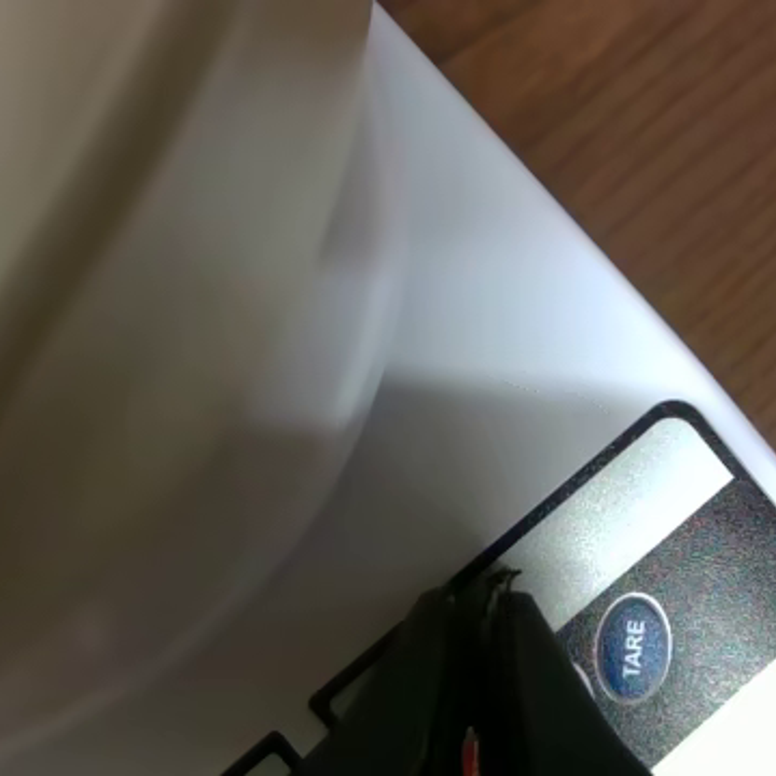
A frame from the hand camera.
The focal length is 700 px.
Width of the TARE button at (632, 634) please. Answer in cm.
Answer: About 1.1 cm.
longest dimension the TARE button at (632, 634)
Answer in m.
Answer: Maybe 0.015 m.
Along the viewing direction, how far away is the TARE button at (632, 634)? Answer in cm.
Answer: Depth: 9.7 cm.
